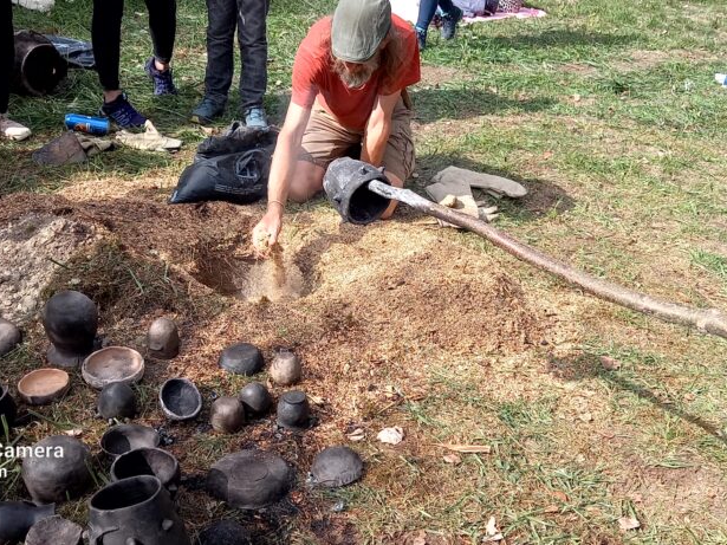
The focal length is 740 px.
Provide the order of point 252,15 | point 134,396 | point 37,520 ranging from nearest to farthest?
point 37,520
point 134,396
point 252,15

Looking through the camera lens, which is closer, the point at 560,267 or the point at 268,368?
the point at 560,267

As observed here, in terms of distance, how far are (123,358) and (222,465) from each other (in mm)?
827

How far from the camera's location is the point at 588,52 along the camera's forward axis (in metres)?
8.73

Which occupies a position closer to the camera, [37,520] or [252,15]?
[37,520]

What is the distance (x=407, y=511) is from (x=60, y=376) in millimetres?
1535

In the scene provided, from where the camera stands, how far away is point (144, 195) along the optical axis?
4.72m

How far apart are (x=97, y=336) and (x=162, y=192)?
1588 mm

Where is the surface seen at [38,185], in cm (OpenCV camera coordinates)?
(-204, -55, 477)

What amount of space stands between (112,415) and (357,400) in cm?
98

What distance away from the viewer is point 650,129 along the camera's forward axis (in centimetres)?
656

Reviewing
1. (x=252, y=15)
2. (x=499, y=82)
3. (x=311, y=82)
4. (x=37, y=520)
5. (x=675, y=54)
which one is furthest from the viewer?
(x=675, y=54)

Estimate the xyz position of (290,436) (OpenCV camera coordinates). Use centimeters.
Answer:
(-29, 65, 295)

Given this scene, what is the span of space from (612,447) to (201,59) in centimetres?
588

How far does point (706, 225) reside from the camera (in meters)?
4.87

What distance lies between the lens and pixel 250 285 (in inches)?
163

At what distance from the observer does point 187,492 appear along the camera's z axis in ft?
8.78

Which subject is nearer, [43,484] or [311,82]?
[43,484]

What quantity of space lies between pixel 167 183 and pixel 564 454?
10.5 ft

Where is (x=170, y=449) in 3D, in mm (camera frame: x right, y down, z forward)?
(-733, 678, 2860)

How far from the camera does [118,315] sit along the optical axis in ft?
11.7

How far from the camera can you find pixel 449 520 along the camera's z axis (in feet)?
8.64

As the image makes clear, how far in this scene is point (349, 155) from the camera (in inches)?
193
